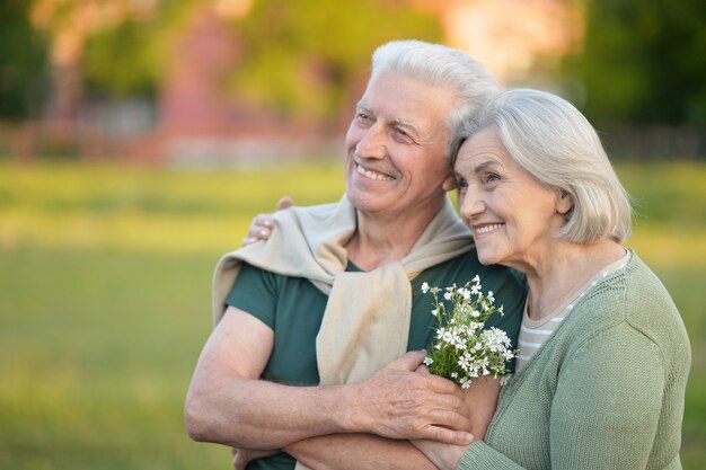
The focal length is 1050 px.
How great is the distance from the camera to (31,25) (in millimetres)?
39781

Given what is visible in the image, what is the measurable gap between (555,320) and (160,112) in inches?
1977

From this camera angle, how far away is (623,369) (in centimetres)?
289

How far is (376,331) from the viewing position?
3545 millimetres

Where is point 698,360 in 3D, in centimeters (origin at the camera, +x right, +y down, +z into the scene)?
(309, 112, 940)

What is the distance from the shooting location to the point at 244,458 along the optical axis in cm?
365

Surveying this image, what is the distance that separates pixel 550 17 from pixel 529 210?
46.4 meters

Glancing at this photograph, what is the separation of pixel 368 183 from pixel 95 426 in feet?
14.8

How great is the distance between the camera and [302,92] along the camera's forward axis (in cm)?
4572

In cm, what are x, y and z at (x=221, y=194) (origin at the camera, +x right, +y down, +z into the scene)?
(-347, -107, 2775)

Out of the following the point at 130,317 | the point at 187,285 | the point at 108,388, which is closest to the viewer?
the point at 108,388

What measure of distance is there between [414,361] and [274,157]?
5009cm

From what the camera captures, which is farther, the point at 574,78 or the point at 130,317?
the point at 574,78

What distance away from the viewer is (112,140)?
47375 millimetres

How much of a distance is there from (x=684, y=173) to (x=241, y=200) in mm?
12945

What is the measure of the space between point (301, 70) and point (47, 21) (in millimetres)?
15991

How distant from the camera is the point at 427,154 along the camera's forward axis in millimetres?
3727

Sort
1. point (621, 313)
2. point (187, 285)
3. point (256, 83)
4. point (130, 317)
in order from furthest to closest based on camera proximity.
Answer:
point (256, 83), point (187, 285), point (130, 317), point (621, 313)

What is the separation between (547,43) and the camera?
48438 millimetres

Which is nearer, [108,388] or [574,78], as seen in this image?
[108,388]

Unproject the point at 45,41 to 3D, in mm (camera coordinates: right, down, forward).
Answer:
(-11733, -7406, 40156)

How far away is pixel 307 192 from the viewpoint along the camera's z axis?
26.2m
